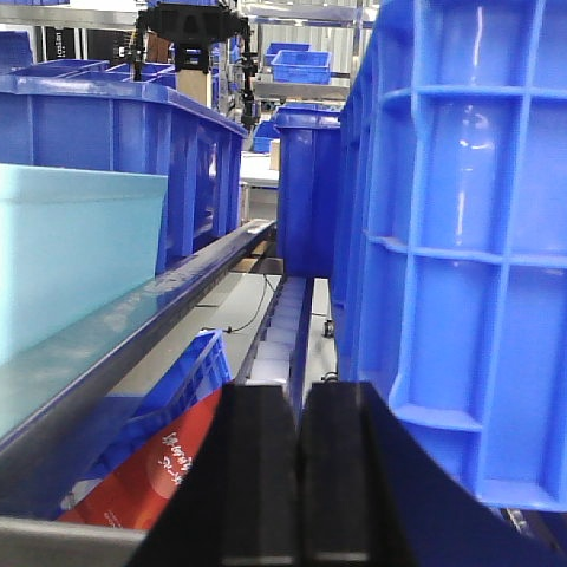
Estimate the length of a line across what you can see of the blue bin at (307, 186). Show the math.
Physical size ~ 19.1 cm
Opposite edges: (307, 106), (307, 277)
Size in pixels = 277 - 106 = 171 px
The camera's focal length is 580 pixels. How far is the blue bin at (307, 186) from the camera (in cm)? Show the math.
Depth = focal length * physical size / size in pixels = 580 * 19.1 / 171 = 64.8 cm
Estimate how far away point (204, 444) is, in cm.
9.1
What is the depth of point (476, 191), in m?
0.193
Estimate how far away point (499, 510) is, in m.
0.216
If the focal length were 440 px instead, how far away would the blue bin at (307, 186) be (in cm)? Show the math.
Depth = focal length * physical size / size in pixels = 440 * 19.1 / 171 = 49.1 cm
